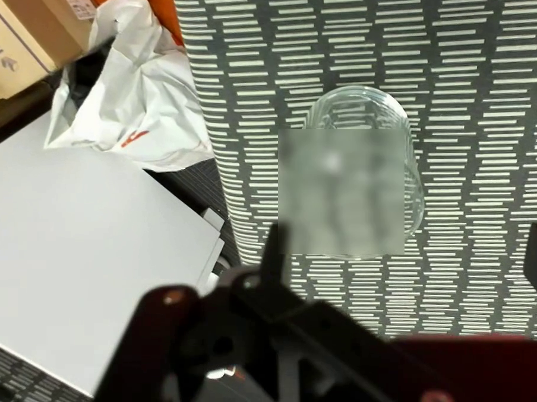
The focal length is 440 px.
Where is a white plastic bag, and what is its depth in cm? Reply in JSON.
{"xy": [138, 121], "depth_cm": 75.0}
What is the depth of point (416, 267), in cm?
38.1
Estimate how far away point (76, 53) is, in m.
0.75
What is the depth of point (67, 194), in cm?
79.9
